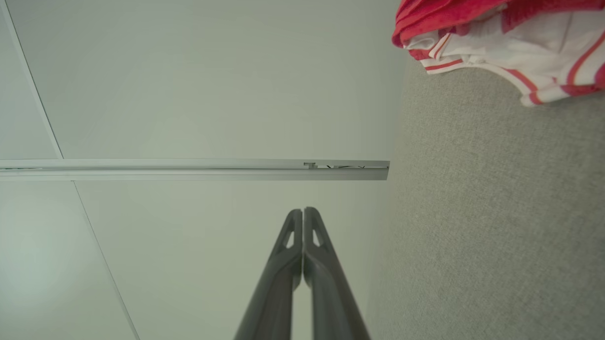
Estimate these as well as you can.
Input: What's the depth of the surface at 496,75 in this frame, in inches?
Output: Roughly 6.9in.
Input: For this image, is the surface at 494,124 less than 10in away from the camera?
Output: Yes
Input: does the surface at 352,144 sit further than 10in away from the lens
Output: Yes
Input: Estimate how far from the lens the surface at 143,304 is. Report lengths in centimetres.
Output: About 93.8cm from the camera.
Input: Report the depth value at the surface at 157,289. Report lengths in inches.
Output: That's 36.0in.
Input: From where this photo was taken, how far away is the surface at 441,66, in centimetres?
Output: About 24.1cm from the camera.
